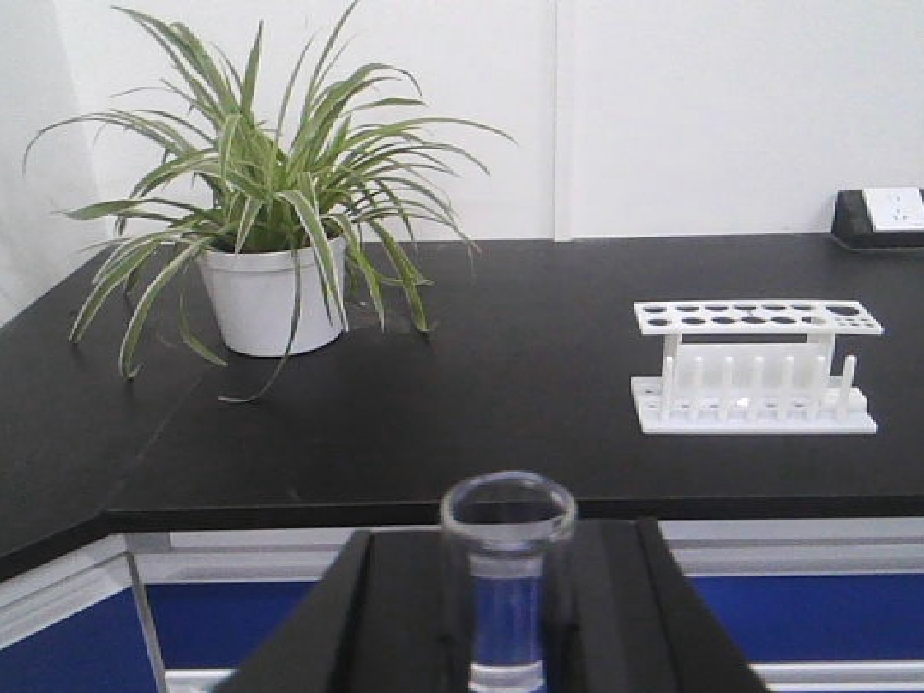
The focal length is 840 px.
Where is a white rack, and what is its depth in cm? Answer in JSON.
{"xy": [750, 385], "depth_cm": 81.8}
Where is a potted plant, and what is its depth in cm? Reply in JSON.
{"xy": [307, 187], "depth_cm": 85.2}
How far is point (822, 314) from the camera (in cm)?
80.3
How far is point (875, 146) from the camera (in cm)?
128.9
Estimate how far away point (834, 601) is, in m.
0.78
